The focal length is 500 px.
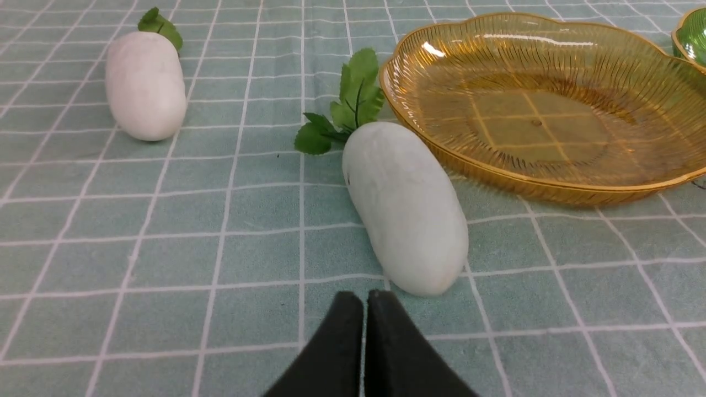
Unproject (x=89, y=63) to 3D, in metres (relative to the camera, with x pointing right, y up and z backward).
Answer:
(-0.245, 0.130, -0.462)

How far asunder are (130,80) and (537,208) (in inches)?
11.14

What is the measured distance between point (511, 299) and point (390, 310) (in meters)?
0.179

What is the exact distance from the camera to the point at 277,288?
26.7 cm

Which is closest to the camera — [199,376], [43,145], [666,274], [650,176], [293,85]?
[199,376]

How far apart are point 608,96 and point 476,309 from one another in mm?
254

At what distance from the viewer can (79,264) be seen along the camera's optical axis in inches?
10.99

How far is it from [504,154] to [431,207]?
5.26 inches

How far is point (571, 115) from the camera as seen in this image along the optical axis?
0.392m

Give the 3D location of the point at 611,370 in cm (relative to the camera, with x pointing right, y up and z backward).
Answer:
(12.1, -7.8, -23.6)

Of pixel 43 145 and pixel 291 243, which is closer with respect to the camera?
pixel 291 243

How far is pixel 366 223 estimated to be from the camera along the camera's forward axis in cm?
27.5

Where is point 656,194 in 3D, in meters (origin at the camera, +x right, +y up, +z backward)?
(0.195, 0.006, -0.324)

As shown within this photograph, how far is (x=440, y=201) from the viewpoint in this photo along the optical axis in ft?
0.811

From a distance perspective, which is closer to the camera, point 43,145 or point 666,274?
point 666,274

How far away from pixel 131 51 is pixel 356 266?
0.231 metres

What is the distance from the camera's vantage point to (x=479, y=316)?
25.6 centimetres

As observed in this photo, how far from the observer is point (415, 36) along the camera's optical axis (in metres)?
0.421

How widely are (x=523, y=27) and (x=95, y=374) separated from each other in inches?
16.39

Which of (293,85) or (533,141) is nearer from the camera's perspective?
(533,141)

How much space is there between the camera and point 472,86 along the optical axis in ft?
1.378

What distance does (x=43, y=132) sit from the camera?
1.238ft

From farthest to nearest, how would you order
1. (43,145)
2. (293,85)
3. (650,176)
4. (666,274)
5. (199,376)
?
(293,85) → (43,145) → (650,176) → (666,274) → (199,376)
